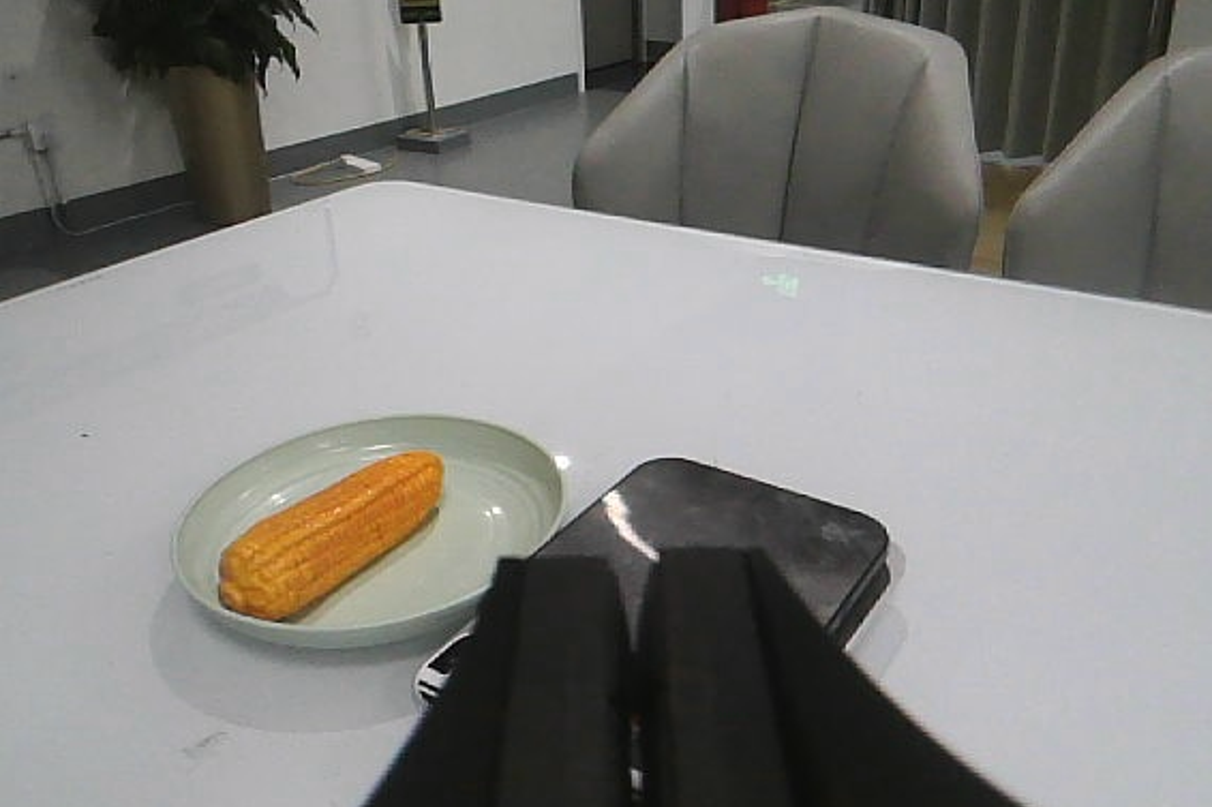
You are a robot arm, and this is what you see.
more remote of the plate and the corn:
The plate
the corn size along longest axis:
127 millimetres
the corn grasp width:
43 millimetres
